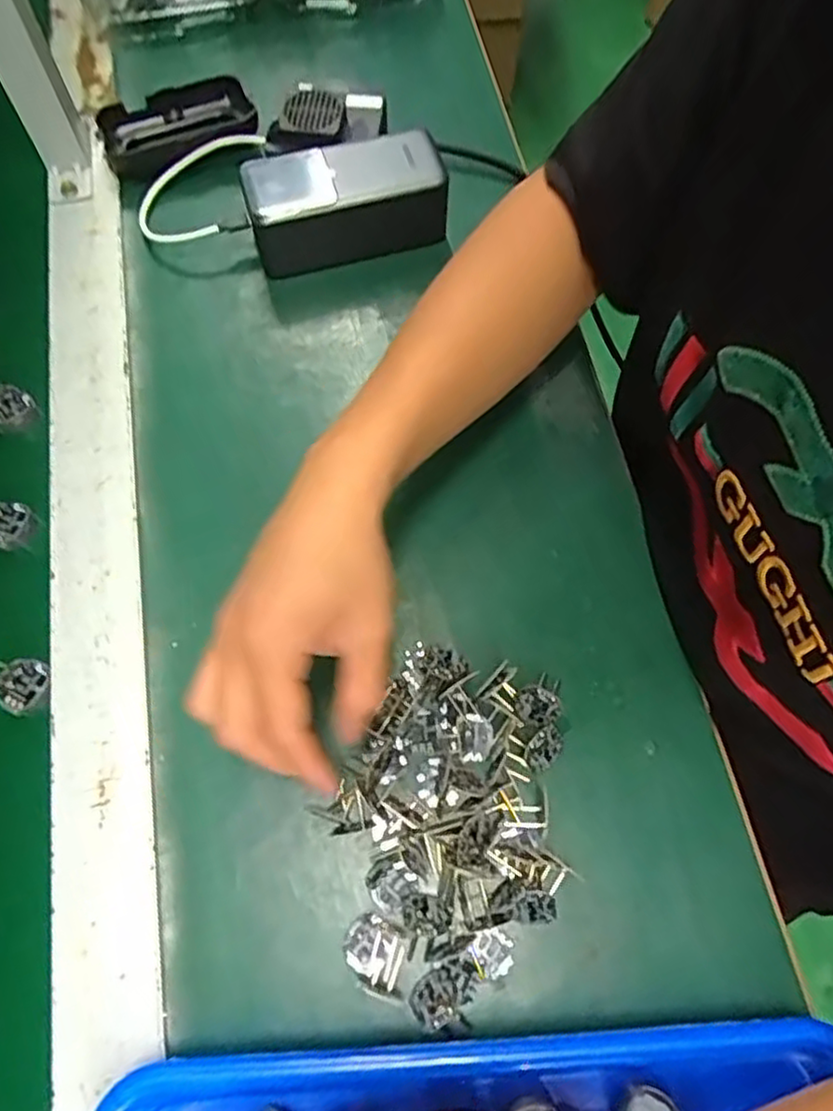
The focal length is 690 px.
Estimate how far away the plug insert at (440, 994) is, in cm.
32.1
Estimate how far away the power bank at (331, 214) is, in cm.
47.1
